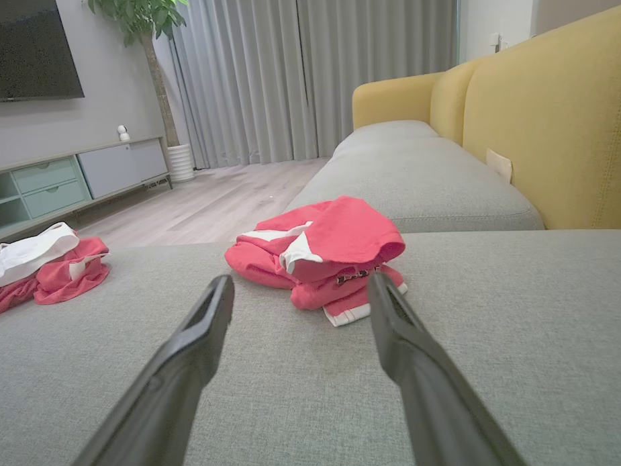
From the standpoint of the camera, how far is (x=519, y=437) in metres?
0.185

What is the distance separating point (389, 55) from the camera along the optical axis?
3.479 metres

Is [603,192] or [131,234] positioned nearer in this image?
[603,192]

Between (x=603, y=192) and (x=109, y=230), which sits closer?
(x=603, y=192)

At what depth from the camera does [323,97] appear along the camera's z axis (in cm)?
373.5

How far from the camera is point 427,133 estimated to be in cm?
182.9

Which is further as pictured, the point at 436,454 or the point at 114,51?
the point at 114,51

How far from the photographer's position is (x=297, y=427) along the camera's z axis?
20.7cm

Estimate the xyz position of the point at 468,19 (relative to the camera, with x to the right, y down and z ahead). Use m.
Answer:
(1.261, -1.704, 2.765)

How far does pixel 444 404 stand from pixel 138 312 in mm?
364

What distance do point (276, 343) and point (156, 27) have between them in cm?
368.0

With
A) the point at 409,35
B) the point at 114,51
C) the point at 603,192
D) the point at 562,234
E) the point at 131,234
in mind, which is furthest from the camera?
the point at 409,35

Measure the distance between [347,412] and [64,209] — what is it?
2510 millimetres

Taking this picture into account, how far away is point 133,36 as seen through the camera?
314.8cm

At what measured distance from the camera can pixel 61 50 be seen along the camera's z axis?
2406mm

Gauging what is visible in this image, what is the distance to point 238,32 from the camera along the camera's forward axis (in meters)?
3.641

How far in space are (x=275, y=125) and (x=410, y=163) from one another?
10.429 feet

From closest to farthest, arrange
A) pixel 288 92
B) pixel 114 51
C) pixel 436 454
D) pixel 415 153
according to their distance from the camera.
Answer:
pixel 436 454 < pixel 415 153 < pixel 114 51 < pixel 288 92

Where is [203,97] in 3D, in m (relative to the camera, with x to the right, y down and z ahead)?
(-1.273, -1.598, 3.971)

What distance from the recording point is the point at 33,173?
1907 mm

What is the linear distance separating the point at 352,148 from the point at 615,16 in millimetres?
1101

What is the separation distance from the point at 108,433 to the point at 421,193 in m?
0.744

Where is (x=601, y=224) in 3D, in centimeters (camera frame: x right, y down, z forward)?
(48.7, -1.4, 56.2)
